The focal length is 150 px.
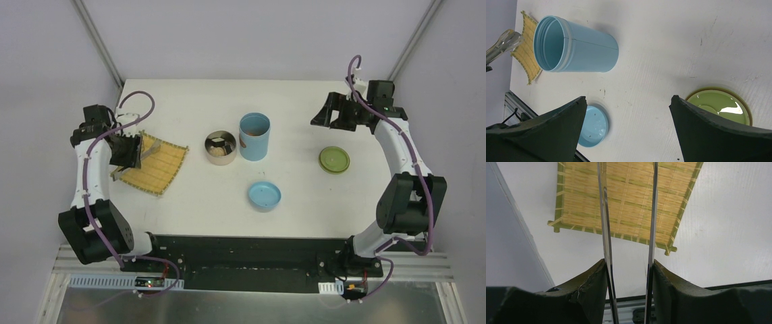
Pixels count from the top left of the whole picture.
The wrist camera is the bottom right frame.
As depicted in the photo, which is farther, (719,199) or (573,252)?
(573,252)

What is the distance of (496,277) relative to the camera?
0.29 m

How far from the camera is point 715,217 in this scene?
0.26m

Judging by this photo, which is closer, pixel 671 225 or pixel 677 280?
pixel 677 280

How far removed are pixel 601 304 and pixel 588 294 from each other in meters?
0.04

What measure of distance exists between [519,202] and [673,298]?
296 mm

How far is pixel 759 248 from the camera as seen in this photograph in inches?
11.52

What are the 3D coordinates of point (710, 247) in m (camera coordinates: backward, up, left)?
(-0.291, -0.007, -0.159)

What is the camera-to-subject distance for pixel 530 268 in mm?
314

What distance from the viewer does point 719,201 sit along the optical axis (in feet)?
0.82

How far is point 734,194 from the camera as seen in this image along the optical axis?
0.809 feet

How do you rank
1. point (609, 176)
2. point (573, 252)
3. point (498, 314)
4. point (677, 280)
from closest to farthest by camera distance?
1. point (498, 314)
2. point (677, 280)
3. point (609, 176)
4. point (573, 252)

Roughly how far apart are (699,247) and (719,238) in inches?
1.58

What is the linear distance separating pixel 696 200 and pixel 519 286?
0.39 metres

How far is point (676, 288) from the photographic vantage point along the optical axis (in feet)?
0.24

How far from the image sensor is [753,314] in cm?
3.0

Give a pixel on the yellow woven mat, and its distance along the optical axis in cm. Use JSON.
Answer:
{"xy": [631, 195], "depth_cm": 24.1}

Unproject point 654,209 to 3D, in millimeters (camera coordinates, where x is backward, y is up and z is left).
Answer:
(-244, 59, -40)
